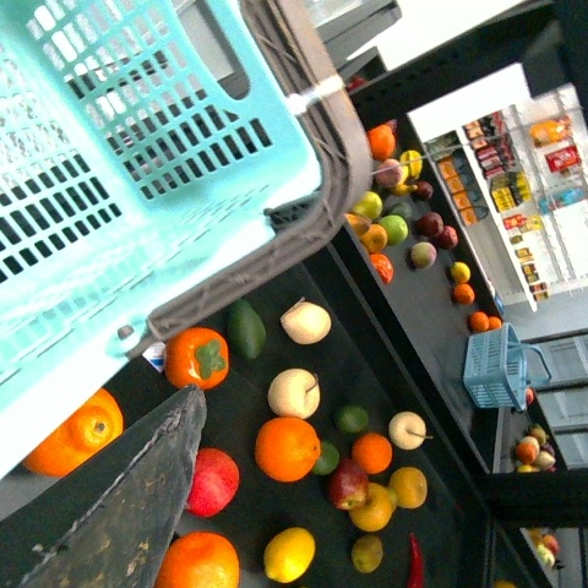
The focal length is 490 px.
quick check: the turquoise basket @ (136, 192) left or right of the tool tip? left
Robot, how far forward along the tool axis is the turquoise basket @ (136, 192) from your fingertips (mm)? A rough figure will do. 381 mm
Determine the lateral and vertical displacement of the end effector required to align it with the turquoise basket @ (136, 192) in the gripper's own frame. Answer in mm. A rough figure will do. left 215 mm, then down 76 mm
